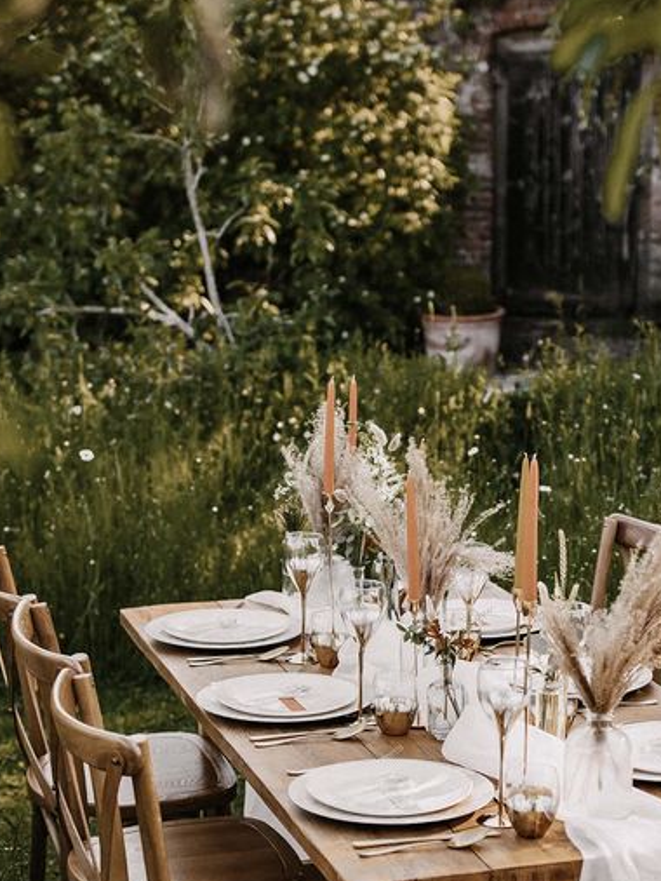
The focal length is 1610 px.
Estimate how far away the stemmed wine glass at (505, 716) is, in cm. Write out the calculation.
Edges: (488, 663), (510, 825)
Physical size ≈ 25.7 cm
Size in the image = √((510 - 488)² + (825 - 663)²) = 163 px
Distance from the camera = focal length × physical size / size in the image = 1610 × 25.7 / 163 = 253.8 cm
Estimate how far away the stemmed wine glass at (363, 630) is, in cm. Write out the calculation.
Edges: (381, 582), (356, 709)
Physical size ≈ 24.1 cm
Size in the image = √((381 - 356)² + (709 - 582)²) = 129 px
Distance from the camera = focal length × physical size / size in the image = 1610 × 24.1 / 129 = 300.8 cm
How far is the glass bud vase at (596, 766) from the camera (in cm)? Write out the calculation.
Edges: (591, 712), (582, 816)
Physical size ≈ 16.7 cm
Size in the image = √((591 - 582)² + (816 - 712)²) = 104 px
Distance from the camera = focal length × physical size / size in the image = 1610 × 16.7 / 104 = 258.5 cm
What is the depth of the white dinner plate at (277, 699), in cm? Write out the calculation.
Edges: (196, 698), (356, 698)
Physical size ≈ 29.6 cm
Size in the image = 356 - 196 = 160 px
Distance from the camera = focal length × physical size / size in the image = 1610 × 29.6 / 160 = 297.9 cm
